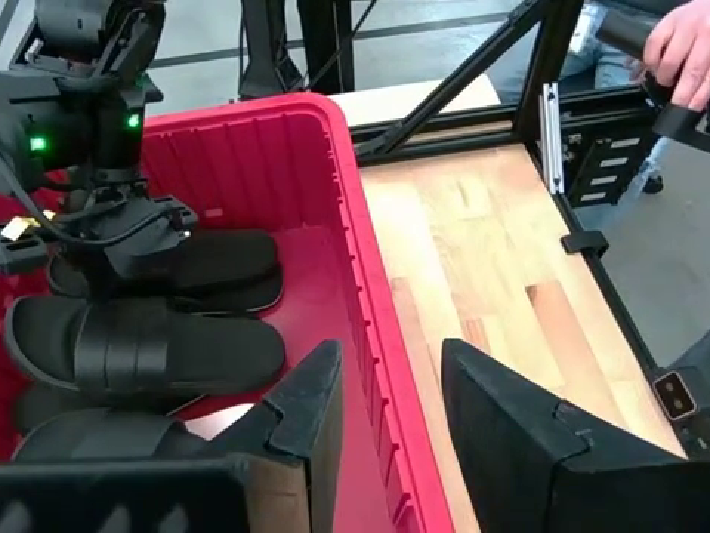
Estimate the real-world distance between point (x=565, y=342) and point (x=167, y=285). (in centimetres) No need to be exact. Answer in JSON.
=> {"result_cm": 47}
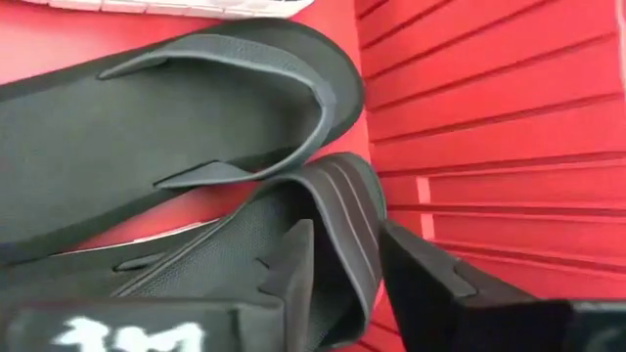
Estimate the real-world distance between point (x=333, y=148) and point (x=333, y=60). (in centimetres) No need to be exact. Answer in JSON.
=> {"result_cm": 8}
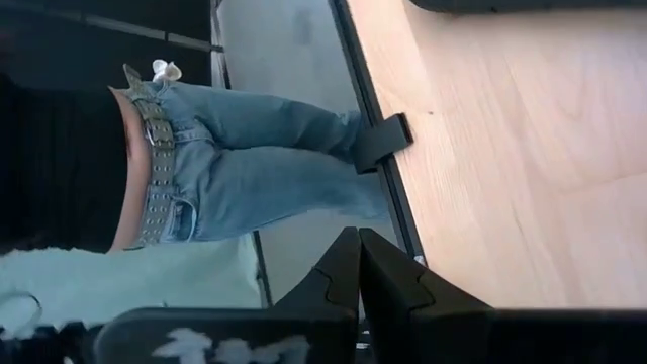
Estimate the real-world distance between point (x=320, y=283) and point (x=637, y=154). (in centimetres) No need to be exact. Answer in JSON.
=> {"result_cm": 18}
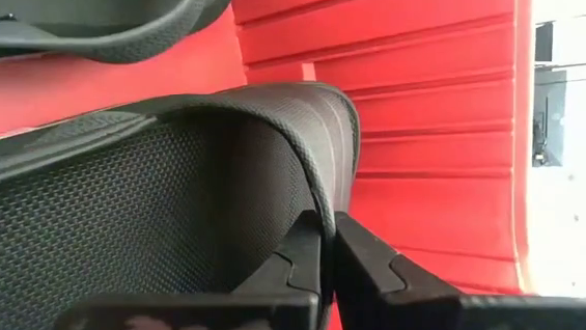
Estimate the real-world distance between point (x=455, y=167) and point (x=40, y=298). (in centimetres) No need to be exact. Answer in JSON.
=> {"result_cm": 23}
